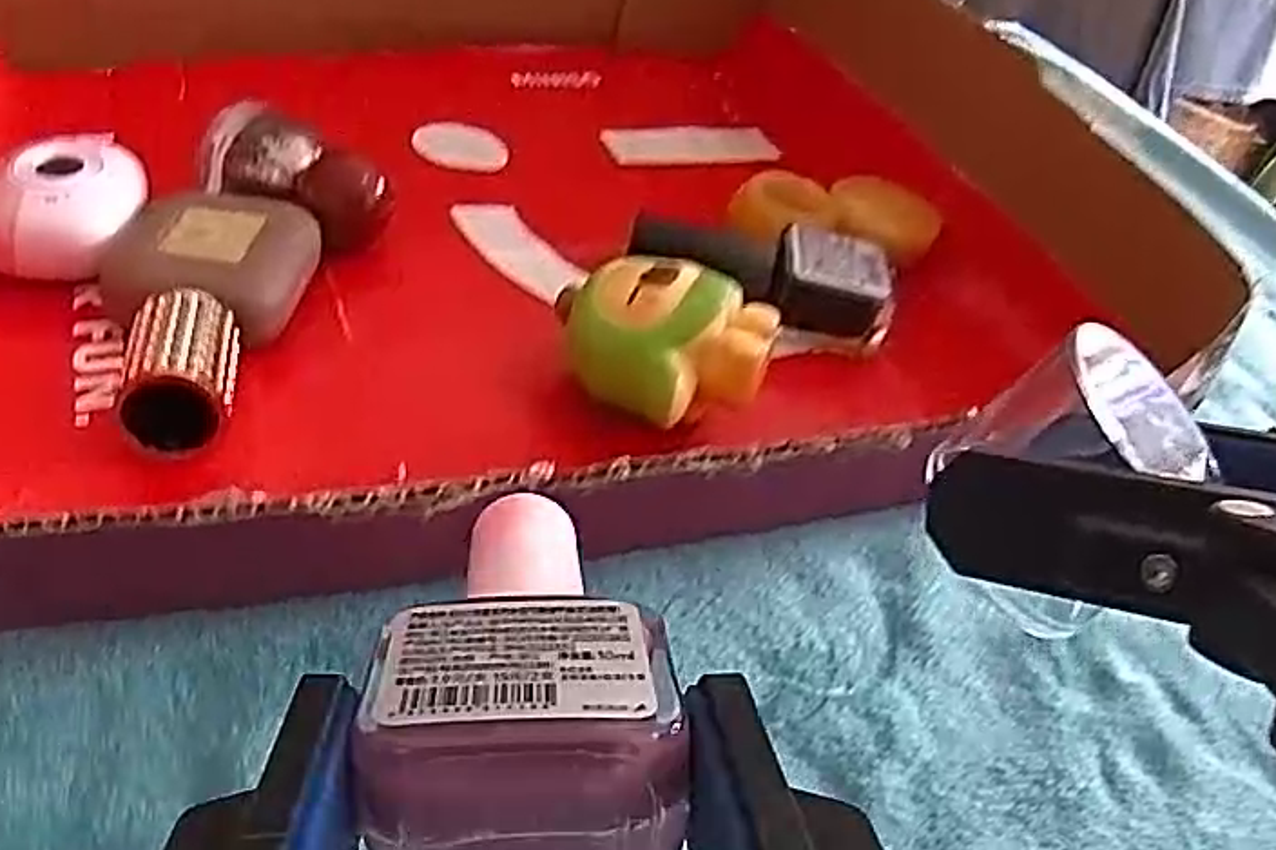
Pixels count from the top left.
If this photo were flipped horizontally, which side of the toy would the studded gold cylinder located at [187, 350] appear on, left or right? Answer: right
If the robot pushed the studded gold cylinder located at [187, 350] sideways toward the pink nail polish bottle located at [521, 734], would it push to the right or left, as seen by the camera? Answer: right
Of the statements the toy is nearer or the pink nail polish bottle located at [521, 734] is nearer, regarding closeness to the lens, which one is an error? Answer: the toy is nearer
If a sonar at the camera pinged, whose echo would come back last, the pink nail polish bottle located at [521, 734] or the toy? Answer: the toy
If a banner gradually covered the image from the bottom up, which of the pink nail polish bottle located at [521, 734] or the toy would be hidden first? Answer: the pink nail polish bottle
